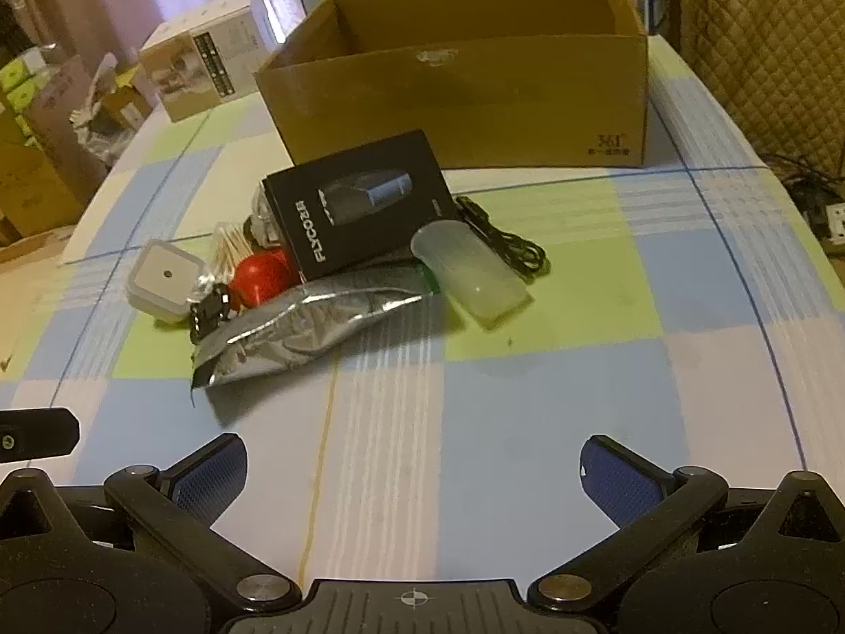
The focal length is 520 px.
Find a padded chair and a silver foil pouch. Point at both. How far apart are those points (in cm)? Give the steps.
Padded chair: at (766, 20), depth ≈ 57.6 cm
Silver foil pouch: at (297, 329), depth ≈ 32.5 cm
Gap across the image ≈ 79.8 cm
Depth gap = 57.6 - 32.5 = 25.1 cm
Straight-line distance = sqrt(gap across the image^2 + depth gap^2) = sqrt(79.8^2 + 25.1^2) = 83.7 cm
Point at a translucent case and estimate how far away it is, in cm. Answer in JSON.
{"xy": [474, 273], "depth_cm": 34.5}
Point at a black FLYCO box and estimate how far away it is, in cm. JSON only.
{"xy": [360, 212], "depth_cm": 34.8}
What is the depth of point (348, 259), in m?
0.344
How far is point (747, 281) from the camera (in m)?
0.317
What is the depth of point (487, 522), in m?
0.262
